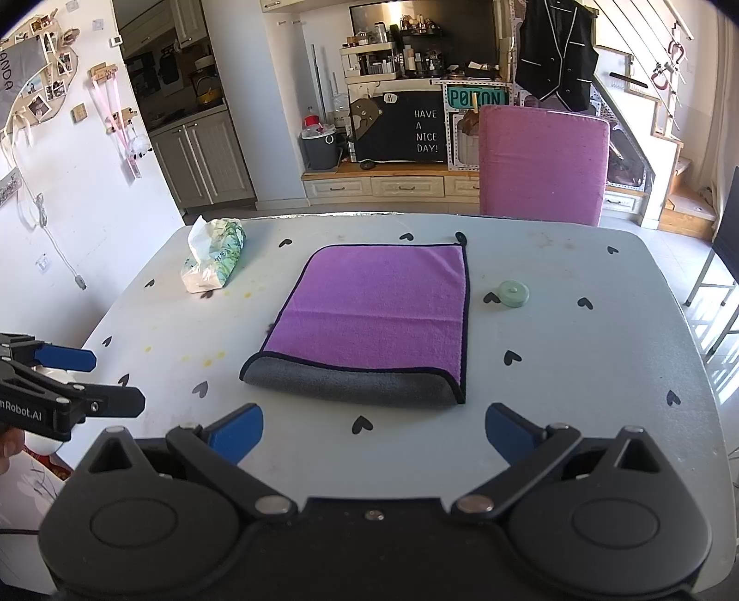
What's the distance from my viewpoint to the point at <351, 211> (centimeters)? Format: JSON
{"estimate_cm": 225.0}
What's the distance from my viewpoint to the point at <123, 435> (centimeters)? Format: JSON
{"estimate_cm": 6.9}
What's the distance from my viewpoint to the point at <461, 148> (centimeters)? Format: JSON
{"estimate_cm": 186.3}
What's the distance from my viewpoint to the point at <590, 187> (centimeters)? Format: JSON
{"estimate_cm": 158.0}
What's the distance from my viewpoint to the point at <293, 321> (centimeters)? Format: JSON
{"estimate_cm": 52.9}
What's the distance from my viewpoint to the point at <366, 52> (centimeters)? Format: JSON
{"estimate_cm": 162.1}
